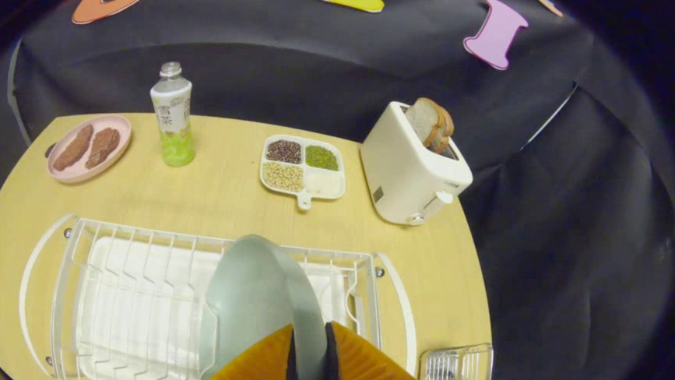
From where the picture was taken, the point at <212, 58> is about 45.1 centimeters away.
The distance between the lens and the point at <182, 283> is 26.7 centimeters.
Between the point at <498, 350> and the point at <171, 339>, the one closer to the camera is the point at <171, 339>.
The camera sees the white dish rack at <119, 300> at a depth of 20.5 centimeters.
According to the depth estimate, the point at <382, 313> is 36.5 centimeters from the camera.
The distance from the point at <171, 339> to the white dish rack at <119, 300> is 9.9 centimeters.
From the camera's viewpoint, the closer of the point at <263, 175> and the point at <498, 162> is the point at <263, 175>.
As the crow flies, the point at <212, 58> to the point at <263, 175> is 36.1 centimeters.
